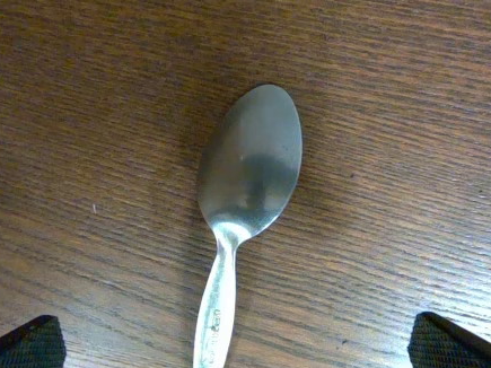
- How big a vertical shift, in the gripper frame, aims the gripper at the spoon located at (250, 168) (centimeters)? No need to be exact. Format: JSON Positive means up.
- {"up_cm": 4}
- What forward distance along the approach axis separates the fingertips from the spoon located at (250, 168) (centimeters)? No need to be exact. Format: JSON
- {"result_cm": 3}
